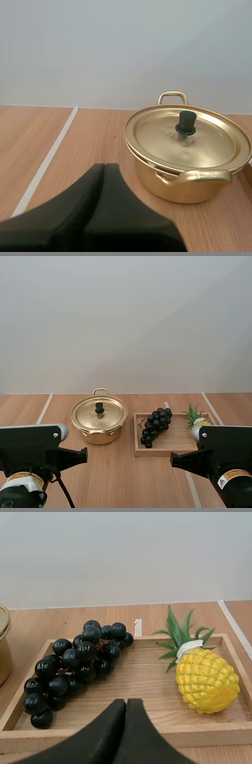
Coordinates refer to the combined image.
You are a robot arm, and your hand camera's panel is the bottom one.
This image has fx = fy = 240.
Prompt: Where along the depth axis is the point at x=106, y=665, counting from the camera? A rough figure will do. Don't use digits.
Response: Twenty-eight centimetres

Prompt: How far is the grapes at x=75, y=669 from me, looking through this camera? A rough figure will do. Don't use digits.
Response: Twenty-seven centimetres

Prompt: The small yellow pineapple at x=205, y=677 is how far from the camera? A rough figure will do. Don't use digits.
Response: Twenty-two centimetres

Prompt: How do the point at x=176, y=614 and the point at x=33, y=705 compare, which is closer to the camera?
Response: The point at x=33, y=705

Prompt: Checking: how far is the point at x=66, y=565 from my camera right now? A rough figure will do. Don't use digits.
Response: Forty-six centimetres

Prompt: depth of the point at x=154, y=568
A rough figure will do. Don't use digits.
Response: Forty-five centimetres

